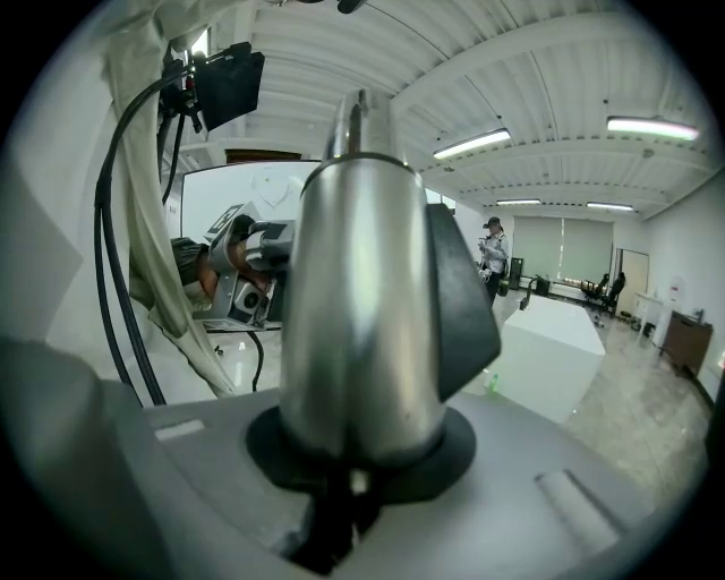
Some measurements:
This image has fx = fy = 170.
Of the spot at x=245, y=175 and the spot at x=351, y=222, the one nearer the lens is the spot at x=351, y=222.
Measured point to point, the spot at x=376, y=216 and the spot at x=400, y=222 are 1 cm apart.
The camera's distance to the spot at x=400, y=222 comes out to 6 cm.
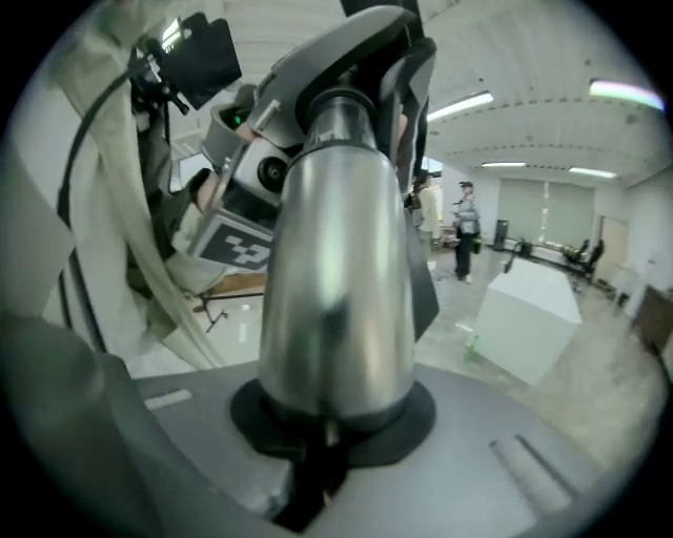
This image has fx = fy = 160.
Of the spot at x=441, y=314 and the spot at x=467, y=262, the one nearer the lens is the spot at x=441, y=314.
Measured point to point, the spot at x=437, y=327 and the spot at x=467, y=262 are 155 cm apart.
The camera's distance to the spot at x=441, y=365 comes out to 95 cm.
